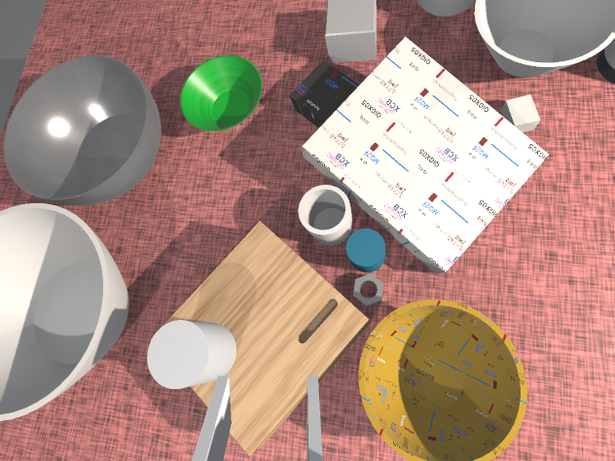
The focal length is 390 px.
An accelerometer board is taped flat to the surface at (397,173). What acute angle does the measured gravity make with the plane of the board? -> 78 degrees
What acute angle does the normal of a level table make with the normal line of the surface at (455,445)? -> 69 degrees
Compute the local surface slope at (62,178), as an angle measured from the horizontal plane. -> 50 degrees
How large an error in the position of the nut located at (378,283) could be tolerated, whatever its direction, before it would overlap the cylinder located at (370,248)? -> 0.3 centimetres
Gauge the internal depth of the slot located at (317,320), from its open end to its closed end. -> 1.2 centimetres
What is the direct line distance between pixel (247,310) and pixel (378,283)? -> 11.9 centimetres
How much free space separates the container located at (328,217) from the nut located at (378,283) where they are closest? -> 4.0 centimetres
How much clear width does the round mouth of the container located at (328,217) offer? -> 3.8 centimetres
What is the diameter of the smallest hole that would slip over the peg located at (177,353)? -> 4.6 centimetres
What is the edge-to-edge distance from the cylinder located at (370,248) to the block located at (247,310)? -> 2.8 centimetres
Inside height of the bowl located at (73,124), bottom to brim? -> 6.4 centimetres
